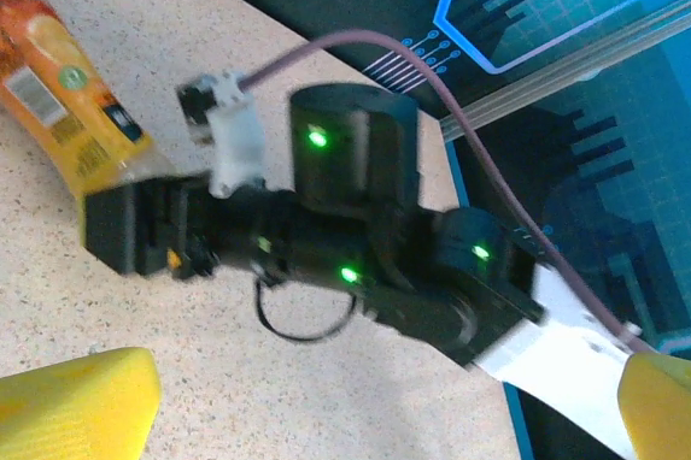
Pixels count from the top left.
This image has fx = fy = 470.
How big is the sideways gap from the hand to the orange juice bottle, and which way? [cm]
Answer: left: 21.2 cm
remaining fingertip advance to the orange juice bottle? [cm]
Answer: approximately 22.0 cm
Give the vertical distance between the gripper's pointing direction and the orange juice bottle in the hand-mounted camera view. [cm]
Answer: up: 0.6 cm
